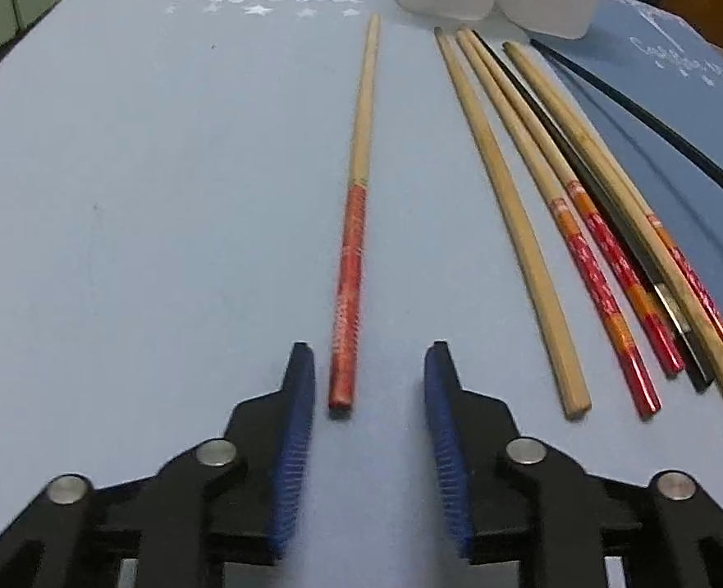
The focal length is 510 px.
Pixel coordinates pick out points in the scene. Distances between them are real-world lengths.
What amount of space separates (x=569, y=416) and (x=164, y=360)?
0.111 meters

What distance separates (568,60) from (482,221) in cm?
16.2

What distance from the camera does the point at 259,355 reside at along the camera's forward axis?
0.132m

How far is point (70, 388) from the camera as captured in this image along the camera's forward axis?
11.7 centimetres

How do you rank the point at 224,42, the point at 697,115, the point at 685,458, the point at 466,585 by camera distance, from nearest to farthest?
the point at 466,585 < the point at 685,458 < the point at 224,42 < the point at 697,115

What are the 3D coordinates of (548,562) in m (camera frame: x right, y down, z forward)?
(0.024, 0.036, 0.056)

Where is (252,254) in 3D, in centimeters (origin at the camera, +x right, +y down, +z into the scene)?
(-3.4, -1.2, 15.2)

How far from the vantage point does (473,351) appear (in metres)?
0.140

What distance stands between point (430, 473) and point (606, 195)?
0.136m

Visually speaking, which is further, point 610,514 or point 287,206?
point 287,206

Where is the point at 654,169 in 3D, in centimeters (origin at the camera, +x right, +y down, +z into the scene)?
(14.2, -5.6, 20.8)

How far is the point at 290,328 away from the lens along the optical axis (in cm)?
13.8

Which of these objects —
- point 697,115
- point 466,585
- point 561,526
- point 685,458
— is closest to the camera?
point 561,526

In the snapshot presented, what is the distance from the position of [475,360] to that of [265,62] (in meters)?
0.174

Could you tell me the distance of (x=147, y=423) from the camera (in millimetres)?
116

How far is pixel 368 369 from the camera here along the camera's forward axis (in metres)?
0.133

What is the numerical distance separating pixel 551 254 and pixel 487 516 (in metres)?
0.117

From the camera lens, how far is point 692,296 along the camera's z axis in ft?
0.501

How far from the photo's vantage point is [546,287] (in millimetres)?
151

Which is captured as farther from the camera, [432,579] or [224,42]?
[224,42]

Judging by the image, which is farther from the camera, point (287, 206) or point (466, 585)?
point (287, 206)

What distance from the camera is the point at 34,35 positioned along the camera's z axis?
22.8 cm

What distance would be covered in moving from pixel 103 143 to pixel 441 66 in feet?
0.556
